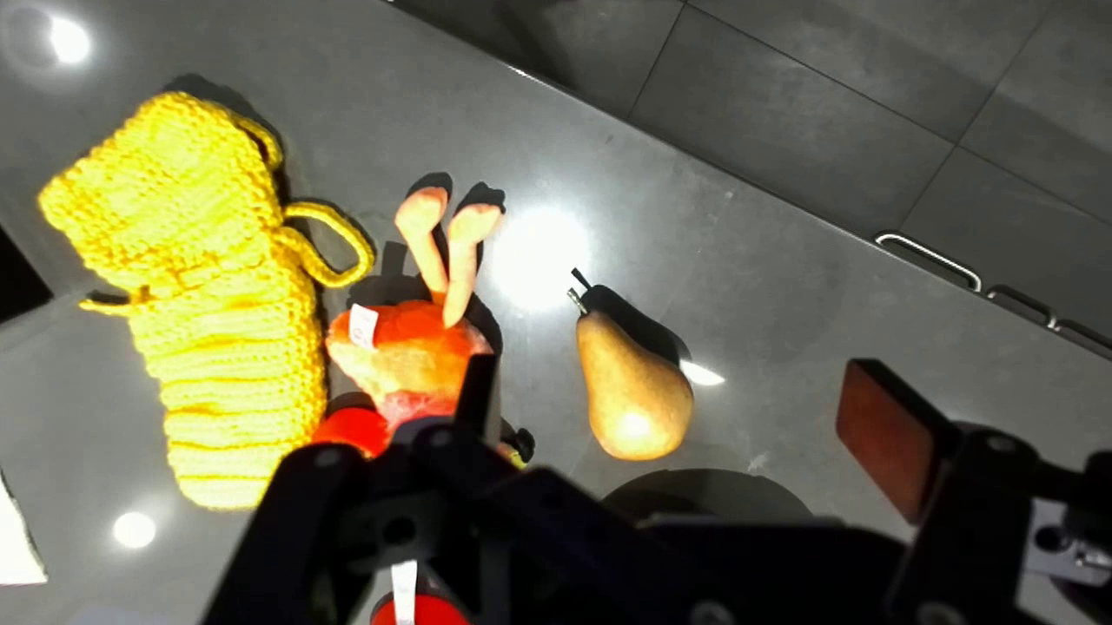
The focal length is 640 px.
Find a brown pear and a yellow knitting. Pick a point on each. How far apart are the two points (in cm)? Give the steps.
Brown pear: at (638, 389), depth ≈ 38.3 cm
Yellow knitting: at (168, 213), depth ≈ 40.4 cm
Offset in the image plane ≈ 31.5 cm
Depth offset = 40.4 - 38.3 = 2.1 cm
Straight-line distance = sqrt(offset in the image plane^2 + depth offset^2) = sqrt(31.5^2 + 2.1^2) = 31.6 cm
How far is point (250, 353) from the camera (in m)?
0.41
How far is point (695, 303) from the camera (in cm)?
42.2
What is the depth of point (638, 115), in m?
1.28
